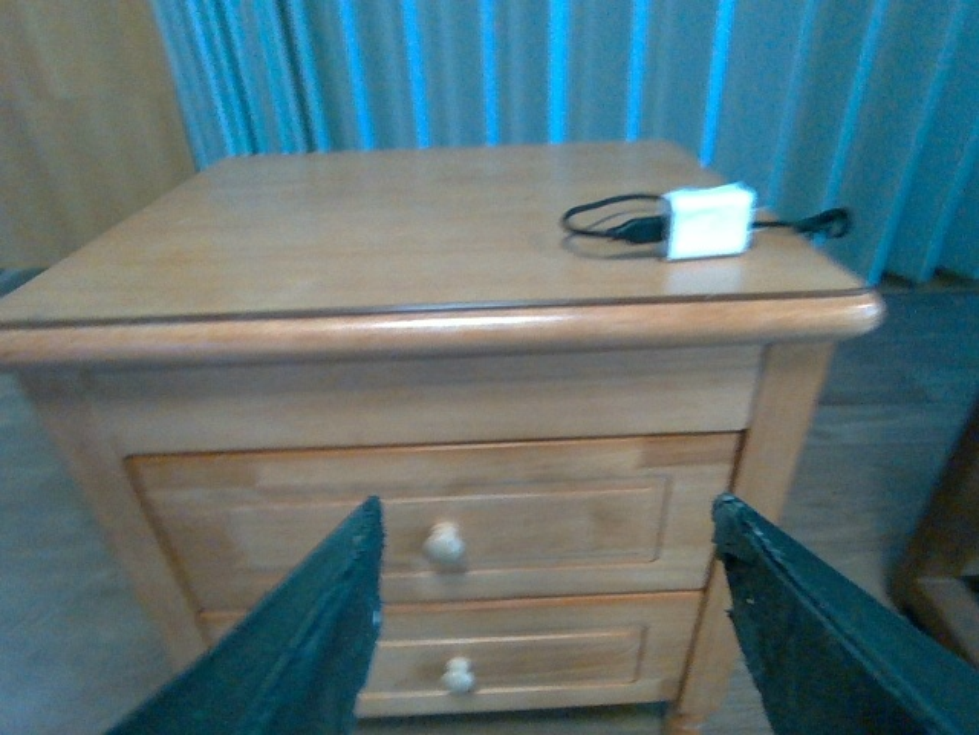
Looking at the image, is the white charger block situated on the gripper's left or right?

Right

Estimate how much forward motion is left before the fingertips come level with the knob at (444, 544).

8.2 inches

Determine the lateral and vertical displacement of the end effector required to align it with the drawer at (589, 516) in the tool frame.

2.2 inches to the right; 8.2 inches down

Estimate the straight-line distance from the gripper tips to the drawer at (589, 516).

12.2 inches

